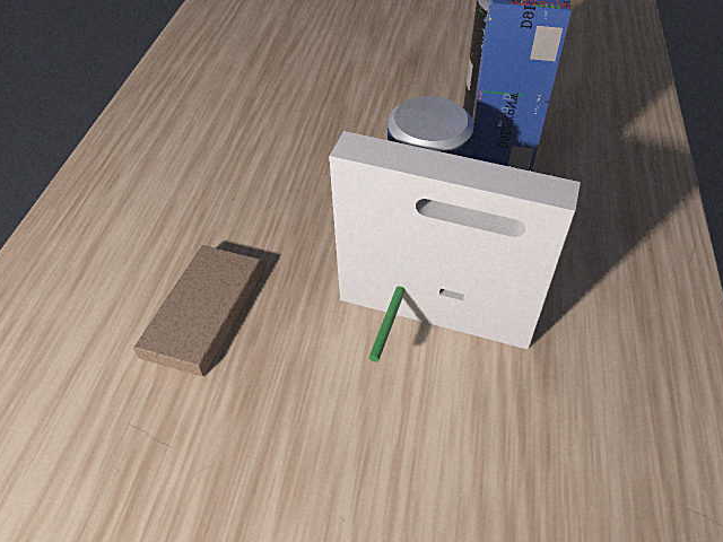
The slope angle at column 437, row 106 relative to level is 0°.
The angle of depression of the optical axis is 50°.
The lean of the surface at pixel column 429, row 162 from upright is 90°.
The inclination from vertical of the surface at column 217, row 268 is 90°.
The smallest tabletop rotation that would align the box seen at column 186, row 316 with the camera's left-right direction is 71°.
